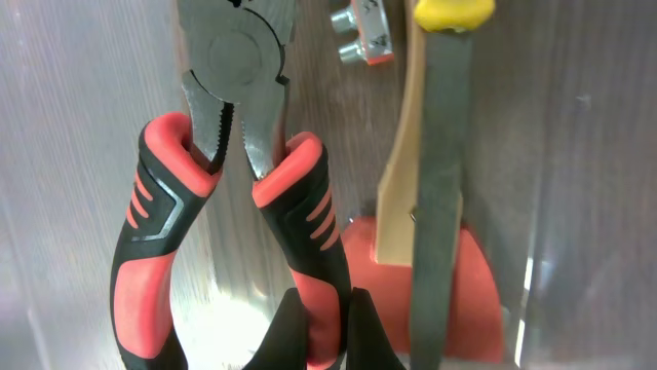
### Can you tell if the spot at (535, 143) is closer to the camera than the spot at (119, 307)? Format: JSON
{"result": false}

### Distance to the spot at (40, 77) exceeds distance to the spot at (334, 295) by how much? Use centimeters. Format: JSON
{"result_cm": 8.2}

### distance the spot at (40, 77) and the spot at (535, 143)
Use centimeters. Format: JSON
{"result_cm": 23.7}

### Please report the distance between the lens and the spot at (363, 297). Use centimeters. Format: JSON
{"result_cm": 8.5}

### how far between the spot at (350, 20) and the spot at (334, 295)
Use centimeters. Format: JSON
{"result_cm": 11.4}

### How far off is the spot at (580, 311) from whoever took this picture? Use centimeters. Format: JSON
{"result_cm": 16.2}

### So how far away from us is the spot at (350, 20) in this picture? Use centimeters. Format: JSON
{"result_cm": 14.1}

